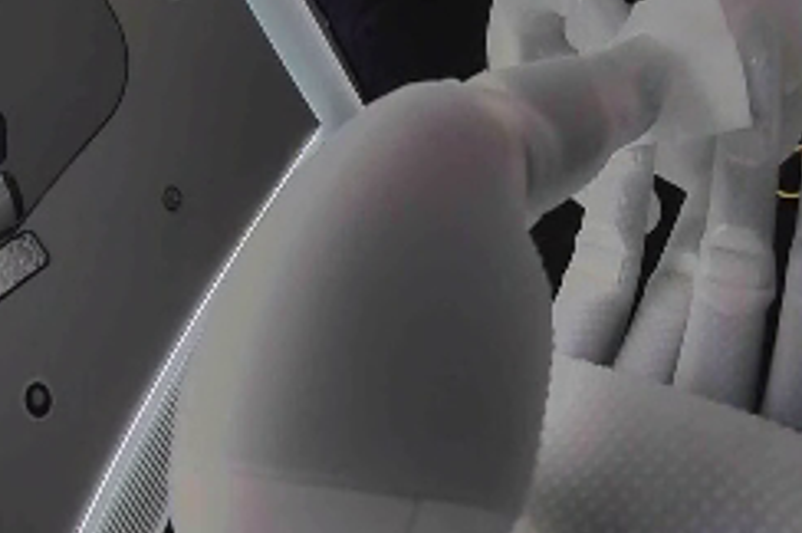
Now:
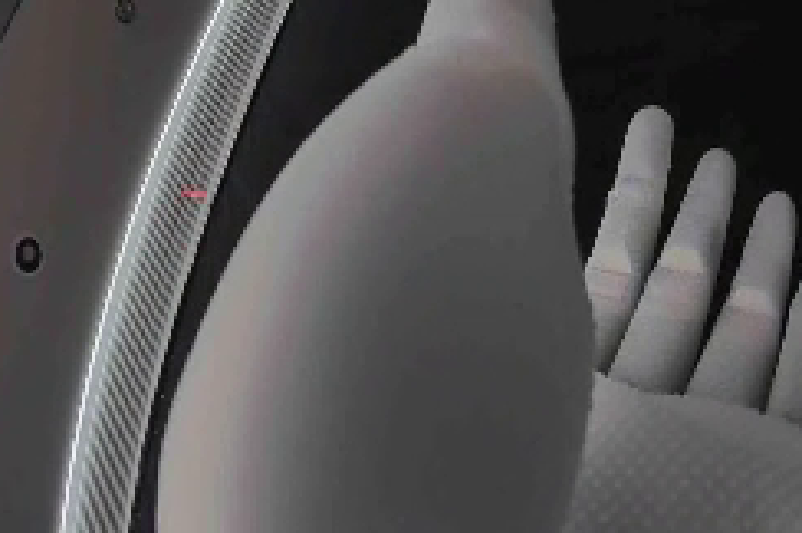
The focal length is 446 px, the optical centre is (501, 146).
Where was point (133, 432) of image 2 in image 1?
out of view
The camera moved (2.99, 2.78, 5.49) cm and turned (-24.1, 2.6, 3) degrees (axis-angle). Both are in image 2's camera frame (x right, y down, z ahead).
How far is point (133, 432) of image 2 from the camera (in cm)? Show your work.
Same point in image 1: out of view, so can't triangulate
Estimated depth ≈ 100.8 cm
